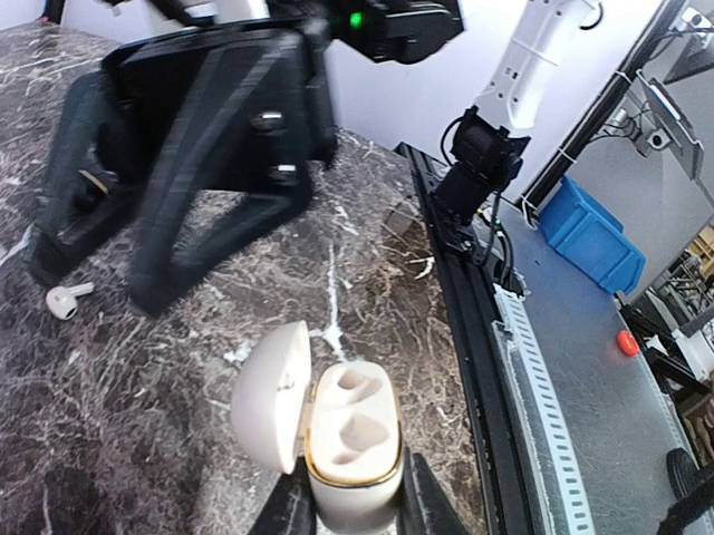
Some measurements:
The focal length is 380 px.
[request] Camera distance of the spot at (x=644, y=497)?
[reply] Approximately 27.1 cm.
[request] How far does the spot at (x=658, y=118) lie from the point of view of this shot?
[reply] Approximately 59.7 cm.
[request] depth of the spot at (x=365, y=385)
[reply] Approximately 8.9 cm.
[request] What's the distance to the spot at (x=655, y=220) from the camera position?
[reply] Approximately 94.6 cm.
